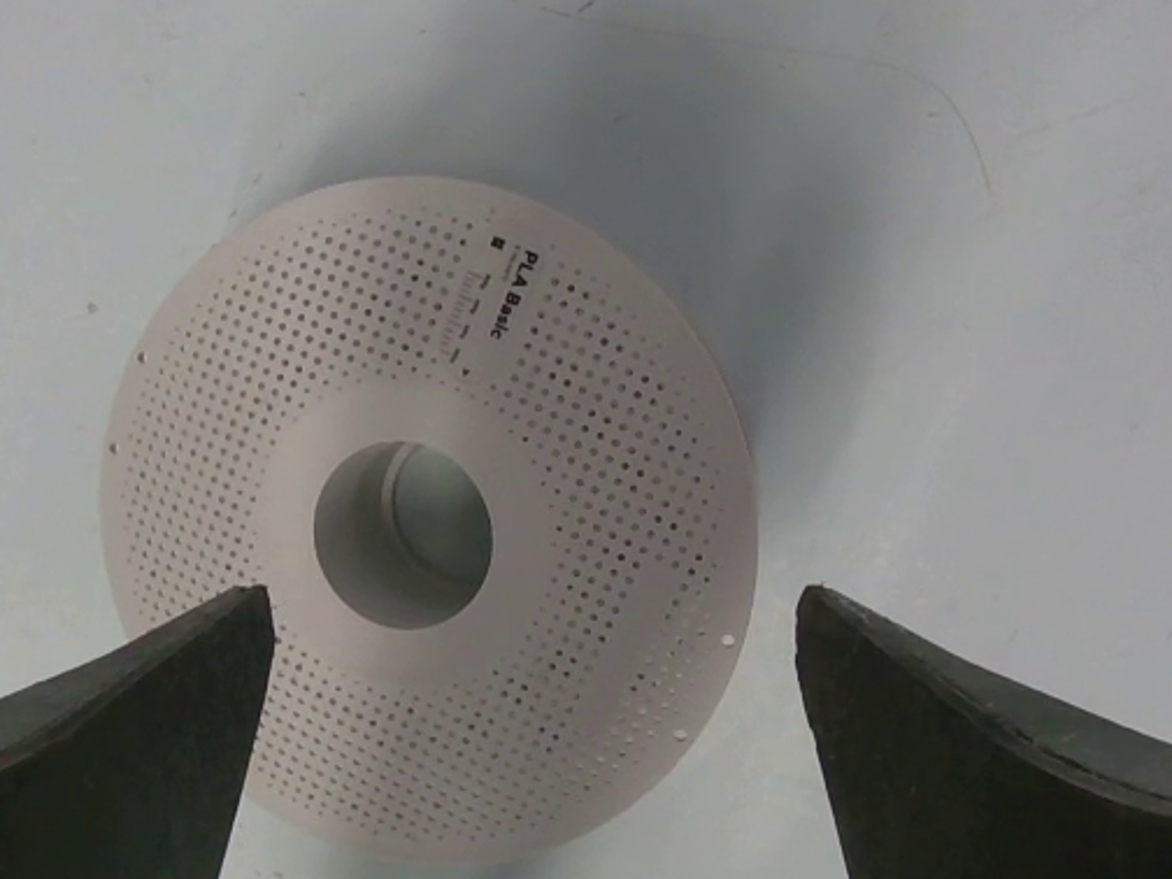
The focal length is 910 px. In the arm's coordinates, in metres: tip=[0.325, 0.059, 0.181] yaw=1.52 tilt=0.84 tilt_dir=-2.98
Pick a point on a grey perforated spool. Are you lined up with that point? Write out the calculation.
Grey perforated spool: pixel (391, 315)
Where the gripper would land if it went straight down: (618, 536)
Error right in the picture: about -0.062 m
Error up in the picture: about 0.060 m
Picture right, in the arm's axes = (cos(yaw), sin(yaw)) = (cos(1.52), sin(1.52)) = (0.051, 0.999)
Picture up, in the arm's axes = (-sin(yaw), cos(yaw)) = (-0.999, 0.051)
Move = error right * picture right + error up * picture up = -0.062 * (0.051, 0.999) + 0.060 * (-0.999, 0.051) = (-0.063, -0.059) m
Goal = tip + move = (0.325, 0.059) + (-0.063, -0.059) = (0.262, 0.000) m
Distance to move = sqrt((-0.063)^2 + (-0.059)^2) = 0.086 m
Lined up (within 0.02 m)? 0.086 >= 0.02, so no
